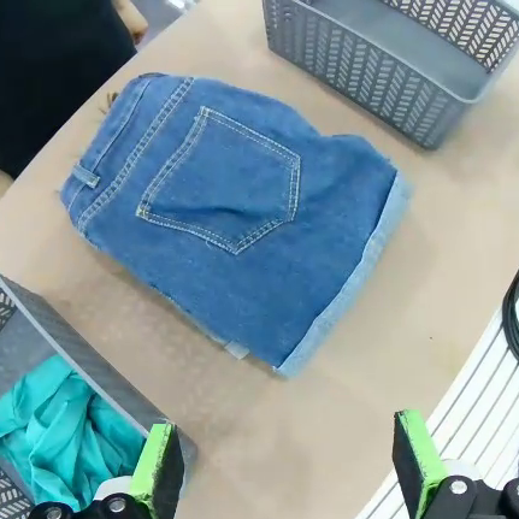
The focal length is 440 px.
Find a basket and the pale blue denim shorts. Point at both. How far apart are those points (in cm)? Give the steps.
Basket: at (404, 69), depth ~ 40.9 cm
Pale blue denim shorts: at (257, 219), depth ~ 40.2 cm
Offset across the image ~ 23.0 cm
Depth offset = 40.9 - 40.2 = 0.7 cm
Total distance = sqrt(offset across the image**2 + depth offset**2) = sqrt(23.0**2 + 0.7**2) = 23.0 cm
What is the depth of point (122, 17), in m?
0.650
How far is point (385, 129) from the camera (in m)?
0.520
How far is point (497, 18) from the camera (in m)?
0.450
